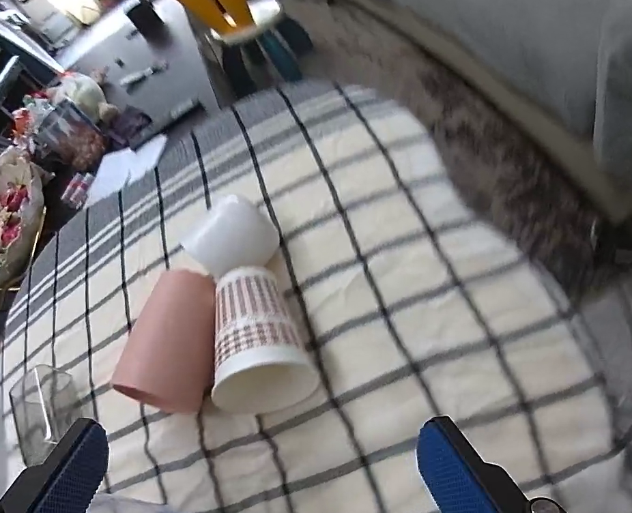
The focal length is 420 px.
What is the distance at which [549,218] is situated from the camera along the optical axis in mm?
801

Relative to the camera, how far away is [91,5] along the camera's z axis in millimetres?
3417

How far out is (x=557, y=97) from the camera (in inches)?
21.60

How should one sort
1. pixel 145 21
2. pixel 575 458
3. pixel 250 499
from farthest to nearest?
1. pixel 145 21
2. pixel 250 499
3. pixel 575 458

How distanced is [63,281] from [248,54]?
112.1 centimetres

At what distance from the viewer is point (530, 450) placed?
0.22m

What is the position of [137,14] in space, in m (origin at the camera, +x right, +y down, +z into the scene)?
(-0.536, -0.803, 1.108)

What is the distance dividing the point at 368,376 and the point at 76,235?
1.430ft

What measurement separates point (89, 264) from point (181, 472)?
0.960 feet

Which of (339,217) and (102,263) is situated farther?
(102,263)

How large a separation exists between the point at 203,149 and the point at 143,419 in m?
0.32

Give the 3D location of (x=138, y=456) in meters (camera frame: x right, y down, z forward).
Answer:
(-0.150, 0.170, 0.308)

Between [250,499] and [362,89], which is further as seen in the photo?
[362,89]

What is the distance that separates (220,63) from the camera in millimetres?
1313

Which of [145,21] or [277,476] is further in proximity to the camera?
[145,21]

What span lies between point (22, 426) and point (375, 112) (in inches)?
18.47

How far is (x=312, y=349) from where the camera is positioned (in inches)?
12.24

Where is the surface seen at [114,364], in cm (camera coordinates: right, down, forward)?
(-19.7, 10.4, 36.9)

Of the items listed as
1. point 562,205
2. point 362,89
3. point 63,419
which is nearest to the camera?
point 63,419

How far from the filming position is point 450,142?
3.268ft

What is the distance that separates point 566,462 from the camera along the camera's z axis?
0.21 m

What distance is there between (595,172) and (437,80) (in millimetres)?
678

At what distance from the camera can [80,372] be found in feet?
1.25
